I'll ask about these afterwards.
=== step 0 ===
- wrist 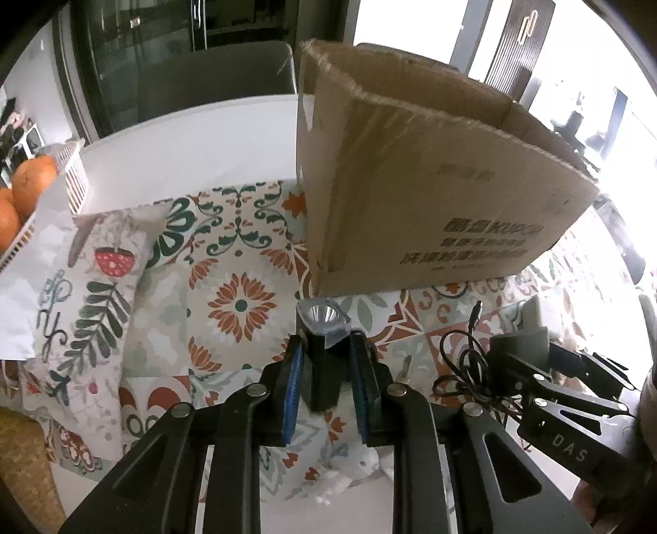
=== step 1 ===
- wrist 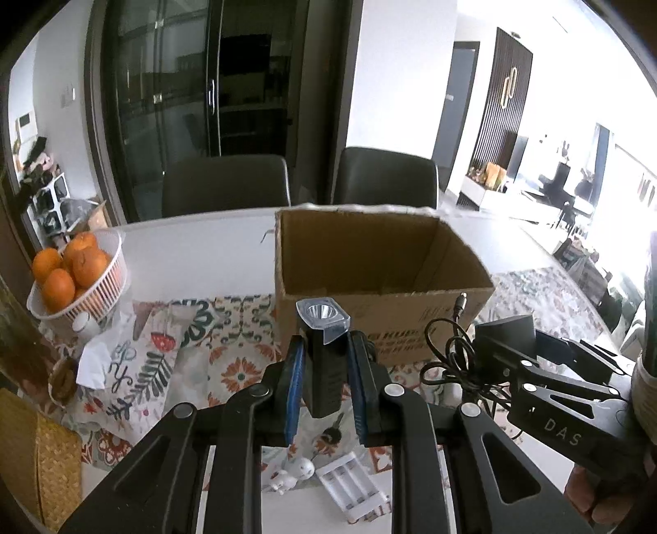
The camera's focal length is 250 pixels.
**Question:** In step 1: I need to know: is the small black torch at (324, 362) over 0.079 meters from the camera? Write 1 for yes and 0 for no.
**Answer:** 1

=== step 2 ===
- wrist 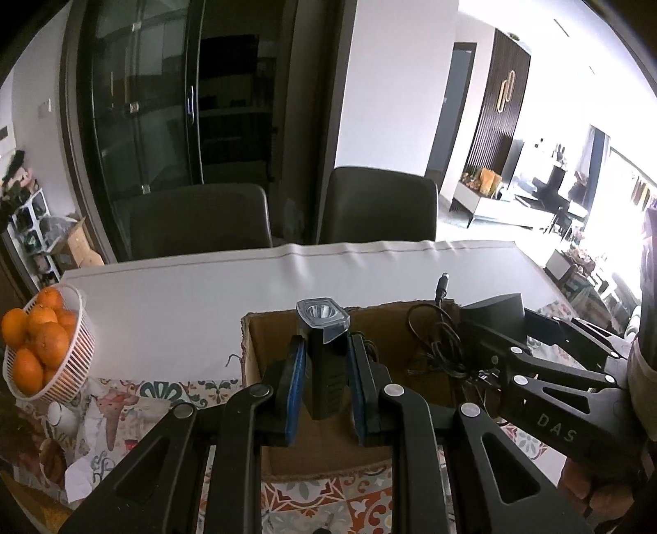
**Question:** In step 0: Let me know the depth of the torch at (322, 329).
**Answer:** About 0.106 meters from the camera.

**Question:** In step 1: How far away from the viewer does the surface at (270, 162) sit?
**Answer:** Maybe 0.602 meters.

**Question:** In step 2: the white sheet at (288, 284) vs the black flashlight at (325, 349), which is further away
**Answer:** The white sheet sits farther back.

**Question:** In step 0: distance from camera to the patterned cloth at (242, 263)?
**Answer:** Roughly 0.205 meters from the viewpoint.

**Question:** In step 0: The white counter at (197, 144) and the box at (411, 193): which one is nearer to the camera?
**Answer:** Should be the box.

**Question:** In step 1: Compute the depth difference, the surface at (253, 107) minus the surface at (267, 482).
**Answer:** By about 2.239 meters.

